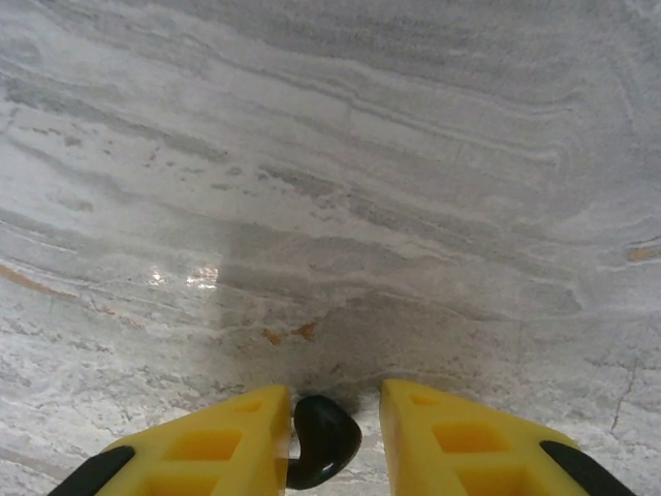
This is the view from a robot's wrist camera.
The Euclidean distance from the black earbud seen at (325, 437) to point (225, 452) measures 2.2 cm.
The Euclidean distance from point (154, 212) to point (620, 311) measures 9.6 cm.
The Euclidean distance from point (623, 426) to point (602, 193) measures 5.8 cm.
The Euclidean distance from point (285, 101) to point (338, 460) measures 7.2 cm.
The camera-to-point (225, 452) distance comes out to 7.2 cm.
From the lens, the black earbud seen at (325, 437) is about 8.4 cm away.
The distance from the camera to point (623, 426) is 9.3 cm.
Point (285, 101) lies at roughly 6.9 cm from the camera.
